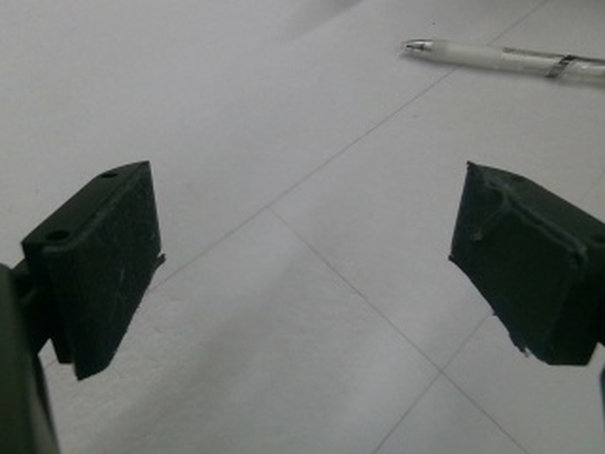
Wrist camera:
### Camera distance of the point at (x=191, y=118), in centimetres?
around 19.4 centimetres

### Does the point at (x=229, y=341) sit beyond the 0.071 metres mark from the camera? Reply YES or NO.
YES

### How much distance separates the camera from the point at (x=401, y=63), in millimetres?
around 231 millimetres

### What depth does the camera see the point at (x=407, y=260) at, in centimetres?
around 16.7 centimetres

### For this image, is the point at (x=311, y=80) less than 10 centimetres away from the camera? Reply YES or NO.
NO

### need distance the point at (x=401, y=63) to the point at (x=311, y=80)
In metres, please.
around 0.055 metres

